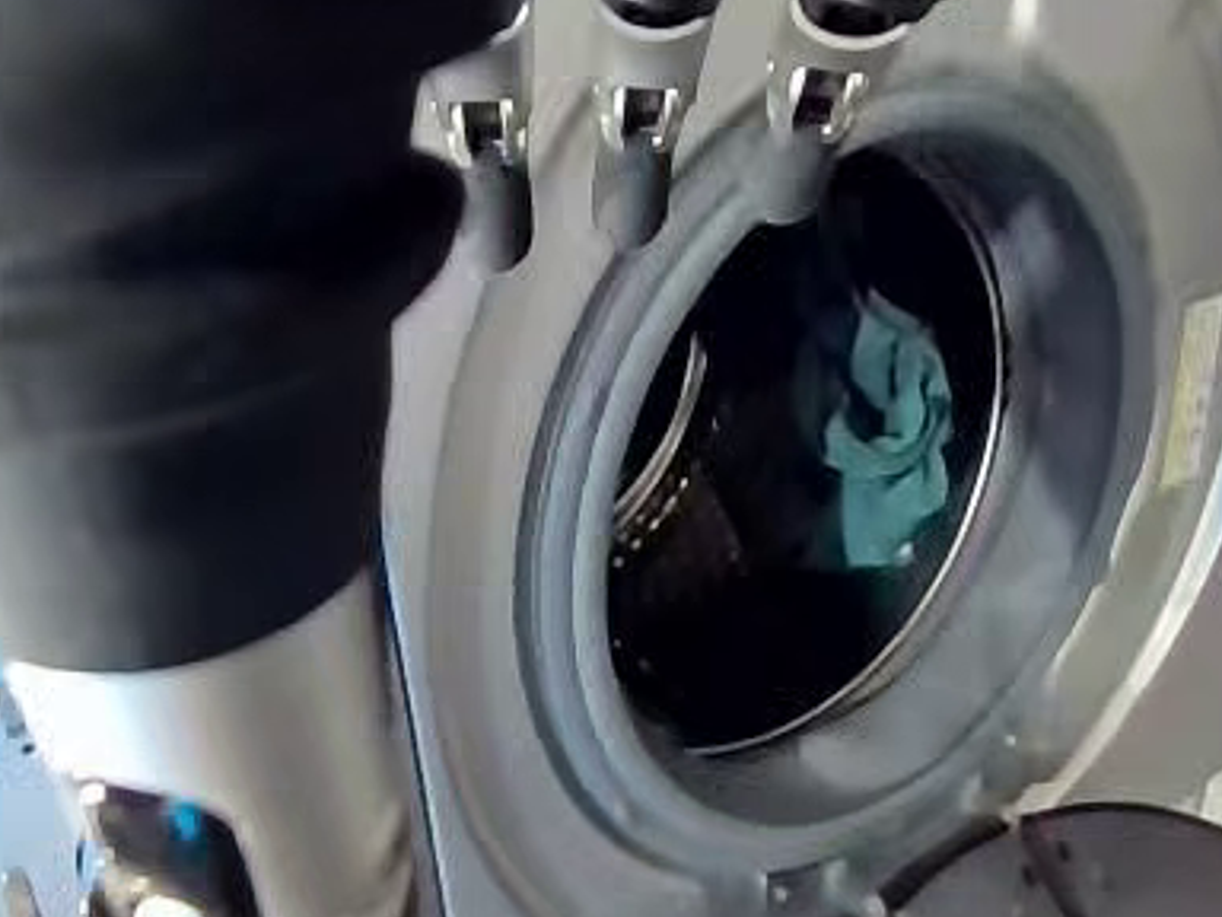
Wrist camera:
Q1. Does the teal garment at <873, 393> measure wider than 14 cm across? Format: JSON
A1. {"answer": false}

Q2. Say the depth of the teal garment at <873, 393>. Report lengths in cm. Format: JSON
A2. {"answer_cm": 50}

